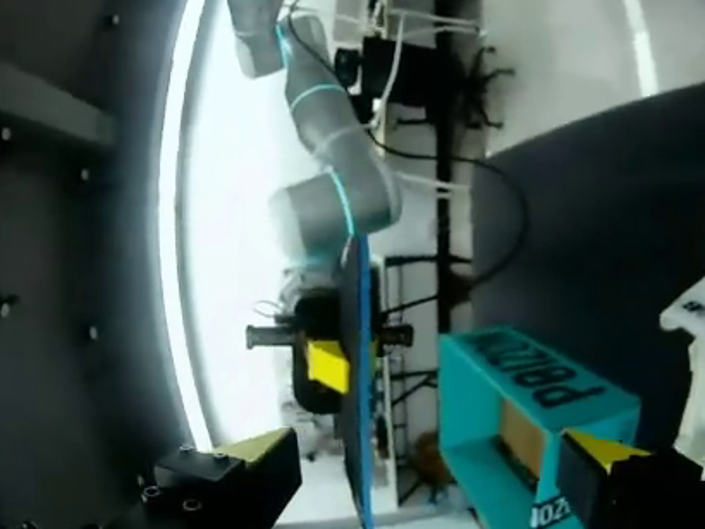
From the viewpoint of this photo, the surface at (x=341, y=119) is 48.5cm away.
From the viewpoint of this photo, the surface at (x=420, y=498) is 295.9cm away.
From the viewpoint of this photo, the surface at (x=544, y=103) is 163.6cm away.
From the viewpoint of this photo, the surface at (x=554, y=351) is 53.2cm away.
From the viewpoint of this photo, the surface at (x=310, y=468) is 336.4cm away.
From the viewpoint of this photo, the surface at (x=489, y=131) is 231.0cm away.
